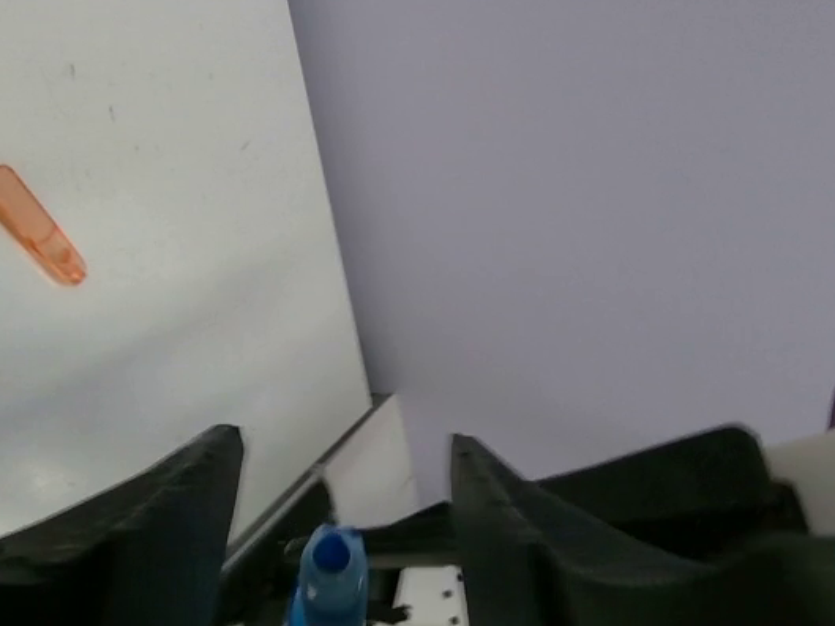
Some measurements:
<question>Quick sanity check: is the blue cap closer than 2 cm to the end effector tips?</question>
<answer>No</answer>
